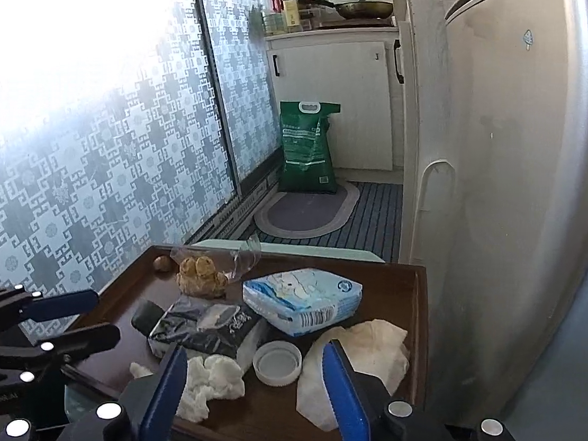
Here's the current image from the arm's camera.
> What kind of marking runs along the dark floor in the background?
The dark floor is marked with parallel stripes.
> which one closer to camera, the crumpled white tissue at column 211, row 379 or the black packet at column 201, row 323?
crumpled white tissue
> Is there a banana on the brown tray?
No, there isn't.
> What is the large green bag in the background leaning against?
It is leaning against the front of a white cabinet.
